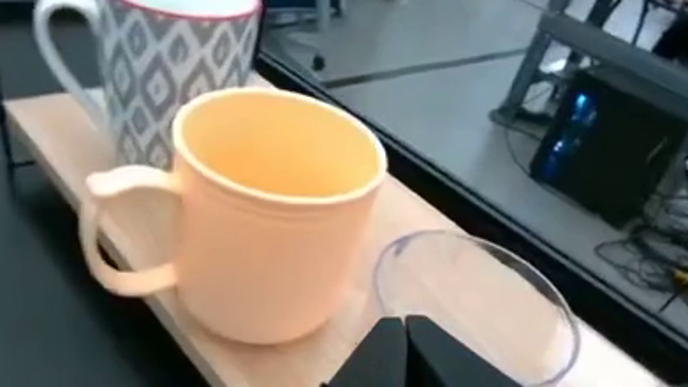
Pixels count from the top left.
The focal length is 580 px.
To get to the spot where the handle located at 134,284 is, the orange-yellow mug located at 275,176 should go, by the camera's axes, 5.5 cm to the left, 4.8 cm down and 2.8 cm back.
In this shot, the vertical image direction of the white patterned mug located at 173,13 with respect to the orange-yellow mug located at 275,176 is up.
